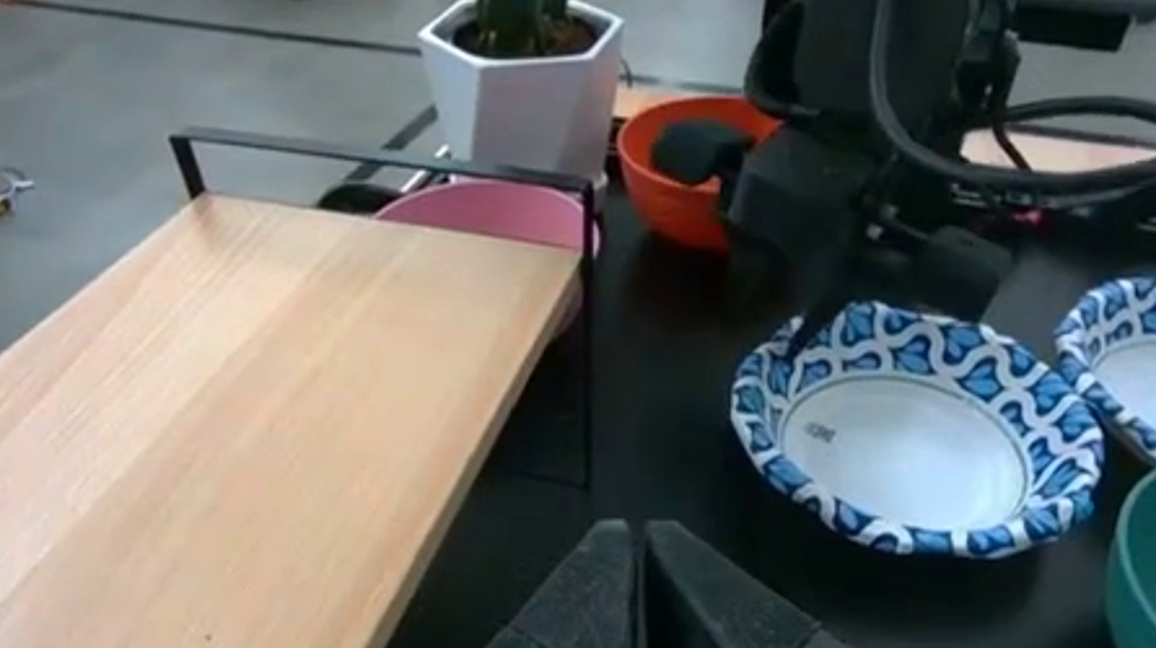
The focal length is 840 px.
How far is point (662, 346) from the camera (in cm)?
55.6
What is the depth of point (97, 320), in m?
0.337
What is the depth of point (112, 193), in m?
2.448
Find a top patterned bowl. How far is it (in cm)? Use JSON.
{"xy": [913, 428], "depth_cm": 48.7}
